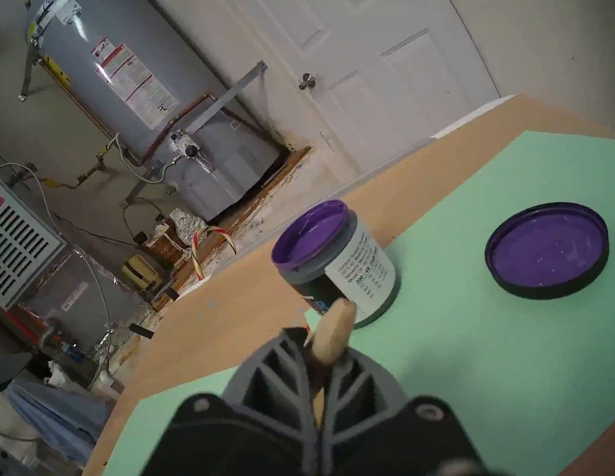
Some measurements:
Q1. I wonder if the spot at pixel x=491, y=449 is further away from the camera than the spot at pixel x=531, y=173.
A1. No

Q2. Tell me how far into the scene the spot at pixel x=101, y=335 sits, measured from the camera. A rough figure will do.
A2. 138 cm

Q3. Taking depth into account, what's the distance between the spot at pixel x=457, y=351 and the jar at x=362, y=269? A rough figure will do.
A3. 8 cm

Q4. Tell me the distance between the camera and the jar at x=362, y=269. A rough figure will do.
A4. 22 cm

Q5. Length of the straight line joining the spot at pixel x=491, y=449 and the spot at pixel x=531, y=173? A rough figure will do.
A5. 21 cm

